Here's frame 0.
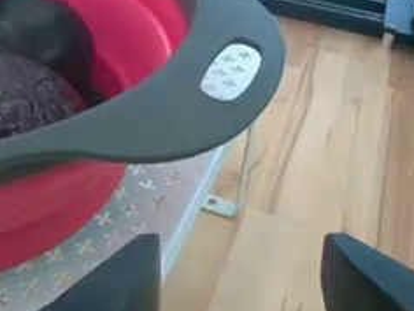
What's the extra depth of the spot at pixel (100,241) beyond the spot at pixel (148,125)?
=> 7.5 centimetres
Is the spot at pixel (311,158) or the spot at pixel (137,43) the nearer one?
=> the spot at pixel (137,43)
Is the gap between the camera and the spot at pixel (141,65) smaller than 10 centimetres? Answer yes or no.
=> no
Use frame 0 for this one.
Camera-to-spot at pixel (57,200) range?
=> 16.8 centimetres
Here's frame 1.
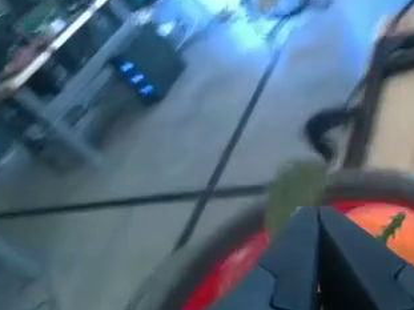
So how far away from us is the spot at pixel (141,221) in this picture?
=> 234.0 centimetres
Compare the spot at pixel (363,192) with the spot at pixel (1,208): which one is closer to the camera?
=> the spot at pixel (363,192)
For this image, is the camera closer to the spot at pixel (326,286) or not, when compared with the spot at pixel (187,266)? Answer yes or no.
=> yes
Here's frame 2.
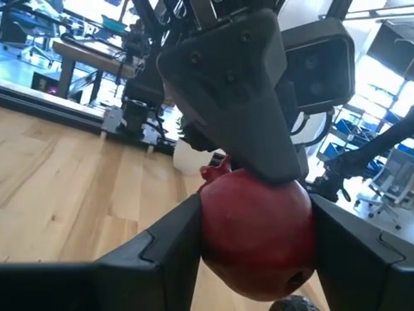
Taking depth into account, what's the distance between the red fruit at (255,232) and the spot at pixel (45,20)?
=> 428.3 centimetres
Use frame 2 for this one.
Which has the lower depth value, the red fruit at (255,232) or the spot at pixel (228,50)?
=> the red fruit at (255,232)
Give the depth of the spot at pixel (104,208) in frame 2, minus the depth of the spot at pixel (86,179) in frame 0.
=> 24.2 centimetres
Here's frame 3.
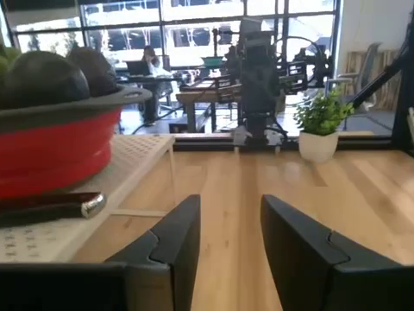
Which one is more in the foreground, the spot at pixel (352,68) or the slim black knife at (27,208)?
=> the slim black knife at (27,208)
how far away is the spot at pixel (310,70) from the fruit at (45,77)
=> 50.2 centimetres
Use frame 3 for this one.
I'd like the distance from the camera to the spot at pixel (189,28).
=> 418.3 centimetres
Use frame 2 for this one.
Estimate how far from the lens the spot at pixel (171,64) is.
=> 12.8 centimetres
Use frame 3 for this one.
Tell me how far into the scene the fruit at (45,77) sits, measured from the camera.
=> 20.1 centimetres
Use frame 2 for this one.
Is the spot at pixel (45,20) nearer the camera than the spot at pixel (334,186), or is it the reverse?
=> the spot at pixel (334,186)
